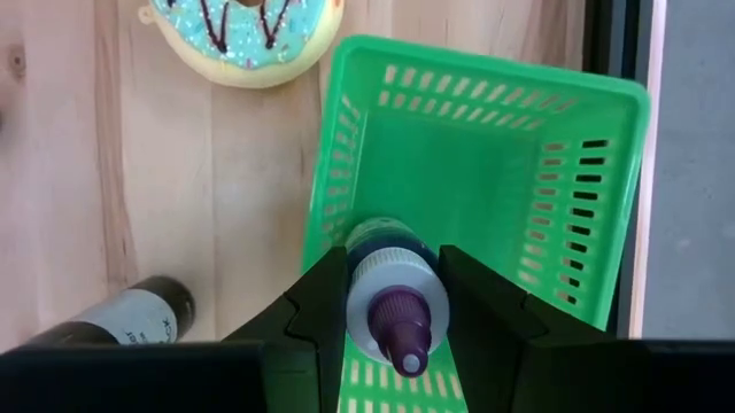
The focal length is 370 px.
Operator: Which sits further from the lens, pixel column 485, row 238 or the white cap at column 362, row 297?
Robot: pixel column 485, row 238
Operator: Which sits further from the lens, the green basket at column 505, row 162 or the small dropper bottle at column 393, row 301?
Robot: green basket
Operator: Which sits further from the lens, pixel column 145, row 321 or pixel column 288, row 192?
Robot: pixel column 288, row 192
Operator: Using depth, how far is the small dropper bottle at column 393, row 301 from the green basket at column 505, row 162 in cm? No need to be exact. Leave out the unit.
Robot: 13
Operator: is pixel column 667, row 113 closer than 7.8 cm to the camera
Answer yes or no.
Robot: No.
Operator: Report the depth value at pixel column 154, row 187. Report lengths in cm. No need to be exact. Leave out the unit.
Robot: 18
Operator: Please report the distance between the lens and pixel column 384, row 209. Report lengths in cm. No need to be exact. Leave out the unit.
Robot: 19
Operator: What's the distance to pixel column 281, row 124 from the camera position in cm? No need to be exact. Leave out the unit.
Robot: 18
